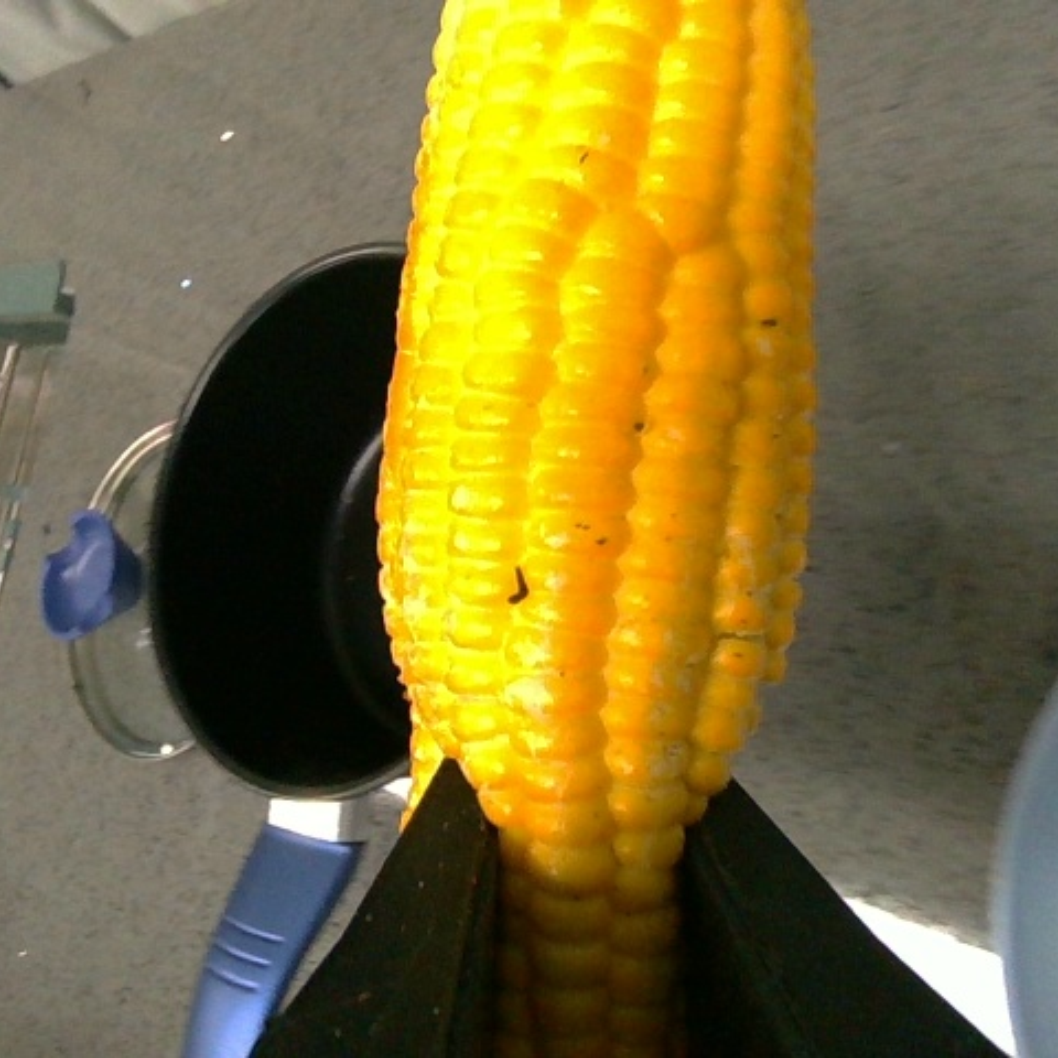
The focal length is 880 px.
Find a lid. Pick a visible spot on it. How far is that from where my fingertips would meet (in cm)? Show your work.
Where the fingertips would meet: pixel (543, 736), depth ≈ 10.0 cm
Lid: pixel (117, 682), depth ≈ 45.4 cm
Ahead = object depth − fingertip depth = 45.4 − 10.0 = 35.4 cm
Right of the fingertips ≈ -19.3 cm
Down from the fingertips ≈ 5.2 cm
Distance = √(ahead² + right² + down²) = √(35.4² + (-19.3)² + 5.2²) = 40.7 cm
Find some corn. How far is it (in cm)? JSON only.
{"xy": [598, 461], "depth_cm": 7.7}
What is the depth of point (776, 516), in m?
0.08
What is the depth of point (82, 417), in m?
0.53
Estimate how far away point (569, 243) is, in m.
0.08
